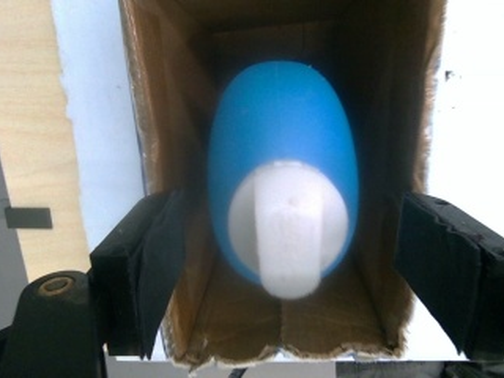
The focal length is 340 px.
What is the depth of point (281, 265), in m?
0.09
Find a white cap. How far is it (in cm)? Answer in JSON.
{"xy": [289, 211], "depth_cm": 8.5}
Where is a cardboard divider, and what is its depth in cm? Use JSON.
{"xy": [364, 41], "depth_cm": 16.4}
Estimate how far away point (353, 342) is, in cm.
14.0
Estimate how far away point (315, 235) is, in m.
0.09
